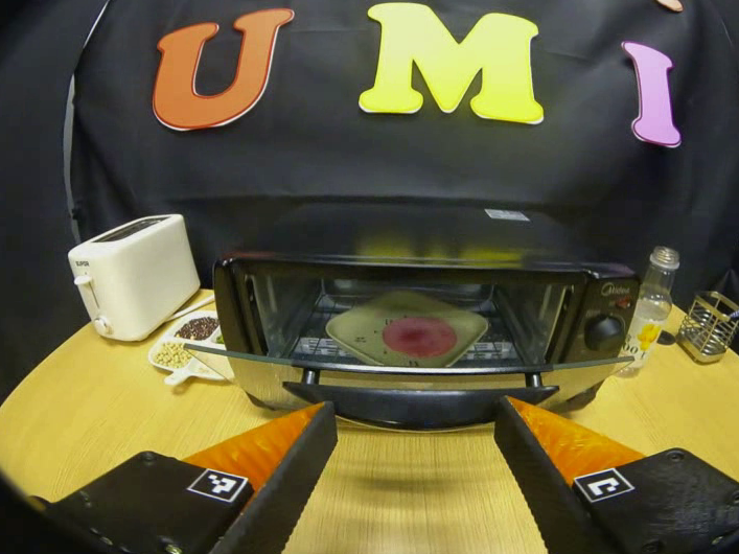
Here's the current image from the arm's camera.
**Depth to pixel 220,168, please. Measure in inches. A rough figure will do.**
21 in.

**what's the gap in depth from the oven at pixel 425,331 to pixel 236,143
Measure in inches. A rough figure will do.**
7 in.

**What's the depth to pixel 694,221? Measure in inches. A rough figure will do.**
19 in.

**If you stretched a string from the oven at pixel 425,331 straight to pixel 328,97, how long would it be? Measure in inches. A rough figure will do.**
18 in.

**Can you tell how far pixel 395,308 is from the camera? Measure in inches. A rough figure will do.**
15 in.

